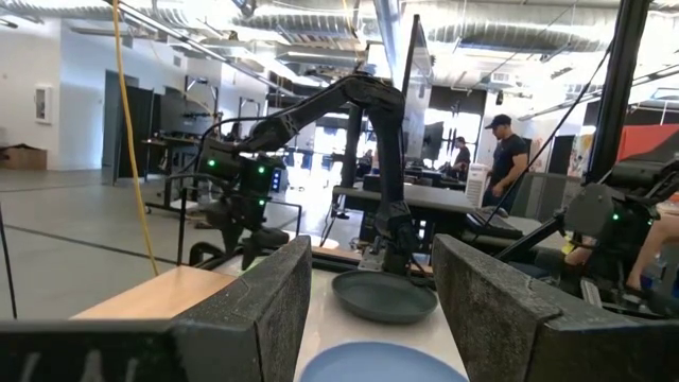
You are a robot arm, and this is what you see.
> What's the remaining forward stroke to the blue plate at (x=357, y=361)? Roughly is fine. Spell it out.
nine inches
